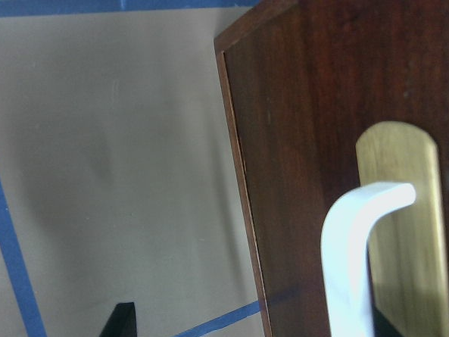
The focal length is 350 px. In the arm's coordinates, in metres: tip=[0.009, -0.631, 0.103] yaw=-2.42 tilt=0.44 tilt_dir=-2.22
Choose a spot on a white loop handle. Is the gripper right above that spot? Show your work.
White loop handle: at (355, 266)
Spot straight below the gripper: (170, 259)
Error right in the picture ~ 0.020 m
Error up in the picture ~ 0.029 m
Picture right, in the arm's axes = (cos(yaw), sin(yaw)) = (cos(-2.42), sin(-2.42)) = (-0.751, -0.661)
Picture up, in the arm's axes = (-sin(yaw), cos(yaw)) = (0.661, -0.751)
Move = error right * picture right + error up * picture up = 0.020 * (-0.751, -0.661) + 0.029 * (0.661, -0.751) = (0.004, -0.035) m
New position = tip + move = (0.009, -0.631) + (0.004, -0.035) = (0.013, -0.666) m
Length of the move = sqrt(0.004**2 + (-0.035)**2) = 0.035 m
Lined up (within 0.02 m)? 0.035 >= 0.02, so no
